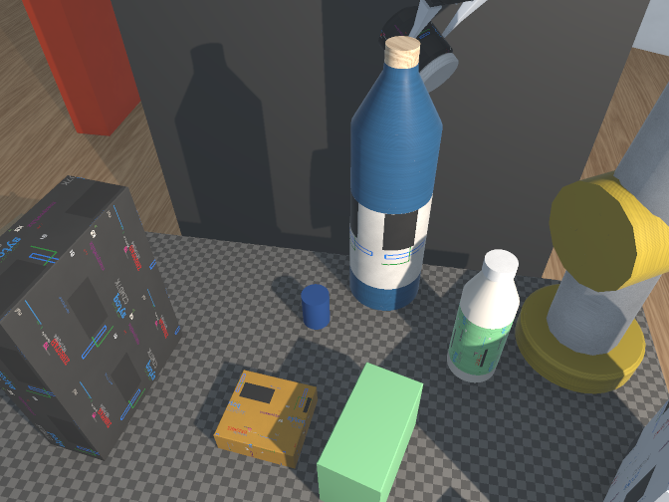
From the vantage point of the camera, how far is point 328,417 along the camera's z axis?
0.540 meters

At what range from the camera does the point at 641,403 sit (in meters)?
0.545

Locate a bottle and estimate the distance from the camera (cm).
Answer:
(484, 318), 49.0 cm

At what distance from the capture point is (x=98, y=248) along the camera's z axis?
0.439m

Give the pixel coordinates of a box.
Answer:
(267, 418)

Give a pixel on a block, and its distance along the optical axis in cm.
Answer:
(369, 437), 44.0 cm

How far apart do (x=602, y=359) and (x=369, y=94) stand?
14.27 inches

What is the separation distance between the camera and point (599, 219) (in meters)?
0.435

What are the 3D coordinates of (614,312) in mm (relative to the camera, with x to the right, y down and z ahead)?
(268, 58, 497)

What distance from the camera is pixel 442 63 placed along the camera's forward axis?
70.7 centimetres

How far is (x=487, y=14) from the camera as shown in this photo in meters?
0.800

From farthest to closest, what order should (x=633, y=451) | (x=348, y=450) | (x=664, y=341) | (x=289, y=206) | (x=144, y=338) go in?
(x=664, y=341)
(x=289, y=206)
(x=144, y=338)
(x=633, y=451)
(x=348, y=450)

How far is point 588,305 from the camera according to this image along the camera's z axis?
506 mm

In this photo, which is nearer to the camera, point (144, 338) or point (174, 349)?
point (144, 338)

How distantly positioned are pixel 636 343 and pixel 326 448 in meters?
0.359

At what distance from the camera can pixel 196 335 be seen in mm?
617

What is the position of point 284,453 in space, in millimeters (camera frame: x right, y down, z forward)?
(-46, 187, 485)

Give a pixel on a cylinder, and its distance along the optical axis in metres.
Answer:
(316, 306), 0.589 metres

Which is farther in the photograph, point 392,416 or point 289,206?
point 289,206

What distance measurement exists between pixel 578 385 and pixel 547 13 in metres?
0.556

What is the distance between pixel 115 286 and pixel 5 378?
0.363 feet
